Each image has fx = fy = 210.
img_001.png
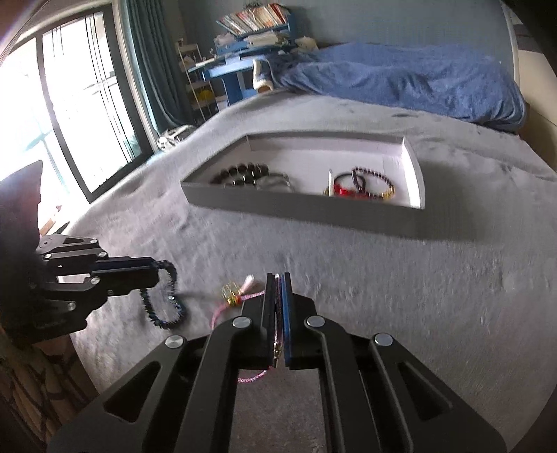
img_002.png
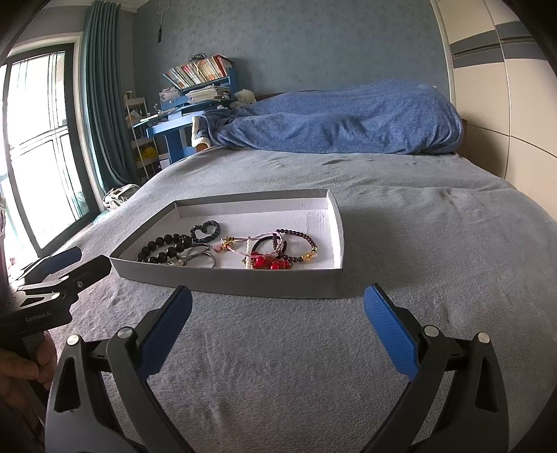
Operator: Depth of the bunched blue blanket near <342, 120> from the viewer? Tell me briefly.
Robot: It's about 87.4 cm away.
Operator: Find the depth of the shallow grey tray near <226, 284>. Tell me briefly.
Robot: It's roughly 19.8 cm from the lens.
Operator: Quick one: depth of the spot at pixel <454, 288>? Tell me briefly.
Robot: That's 16.1 cm.
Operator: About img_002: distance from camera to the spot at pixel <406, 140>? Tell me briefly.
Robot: Approximately 73.3 cm.
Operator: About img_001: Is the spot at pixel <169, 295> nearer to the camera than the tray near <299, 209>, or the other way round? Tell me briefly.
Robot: Looks like the spot at pixel <169, 295>.
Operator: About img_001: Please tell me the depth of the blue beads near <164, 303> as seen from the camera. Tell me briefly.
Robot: 16.9 cm or so.
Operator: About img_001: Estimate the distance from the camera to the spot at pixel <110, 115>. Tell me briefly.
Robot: I'd say 134.9 cm.
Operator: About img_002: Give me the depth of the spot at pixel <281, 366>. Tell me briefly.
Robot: Looks like 13.5 cm.
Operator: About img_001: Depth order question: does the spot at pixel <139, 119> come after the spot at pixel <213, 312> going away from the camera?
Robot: Yep.
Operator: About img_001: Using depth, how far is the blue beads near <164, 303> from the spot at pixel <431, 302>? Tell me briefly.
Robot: Roughly 22.7 cm in a straight line.
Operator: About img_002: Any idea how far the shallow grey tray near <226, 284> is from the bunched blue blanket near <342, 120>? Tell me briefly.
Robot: Roughly 94.4 cm.
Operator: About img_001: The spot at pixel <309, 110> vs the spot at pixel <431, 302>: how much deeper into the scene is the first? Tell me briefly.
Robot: I'd say 49.8 cm.
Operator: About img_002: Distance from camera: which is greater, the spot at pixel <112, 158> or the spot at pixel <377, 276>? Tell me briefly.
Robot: That's the spot at pixel <112, 158>.
